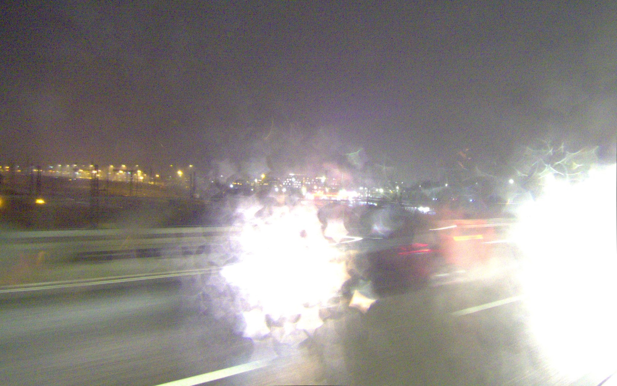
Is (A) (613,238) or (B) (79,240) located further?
(A) (613,238)

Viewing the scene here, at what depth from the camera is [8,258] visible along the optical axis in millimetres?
5757

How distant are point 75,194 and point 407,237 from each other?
8118 mm

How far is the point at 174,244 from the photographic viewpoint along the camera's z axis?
7.22 meters

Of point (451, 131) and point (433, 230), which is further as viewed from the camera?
point (433, 230)

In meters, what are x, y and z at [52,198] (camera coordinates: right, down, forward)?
(-6.36, 0.09, 7.79)

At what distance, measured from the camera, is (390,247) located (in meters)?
4.75

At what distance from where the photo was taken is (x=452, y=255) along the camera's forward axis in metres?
5.78

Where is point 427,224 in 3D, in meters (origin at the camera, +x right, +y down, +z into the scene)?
(2.26, 0.55, 6.16)

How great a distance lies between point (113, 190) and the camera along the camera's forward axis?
8429mm

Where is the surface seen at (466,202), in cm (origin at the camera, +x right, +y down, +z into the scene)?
(820, 34, 1664)

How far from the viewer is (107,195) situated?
27.2ft

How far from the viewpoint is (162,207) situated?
29.5 ft

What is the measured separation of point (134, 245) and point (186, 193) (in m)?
2.56

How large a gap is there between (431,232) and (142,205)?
24.8 ft

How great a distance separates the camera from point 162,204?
8.96m

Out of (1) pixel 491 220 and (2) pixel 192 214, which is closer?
(2) pixel 192 214

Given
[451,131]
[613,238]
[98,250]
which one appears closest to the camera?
[451,131]

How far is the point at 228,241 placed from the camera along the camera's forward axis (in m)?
7.16

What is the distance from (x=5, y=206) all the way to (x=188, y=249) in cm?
443

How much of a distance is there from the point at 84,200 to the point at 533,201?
2590cm

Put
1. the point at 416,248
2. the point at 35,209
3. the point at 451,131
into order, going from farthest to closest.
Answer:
1. the point at 35,209
2. the point at 416,248
3. the point at 451,131

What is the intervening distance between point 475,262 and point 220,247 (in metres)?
5.48
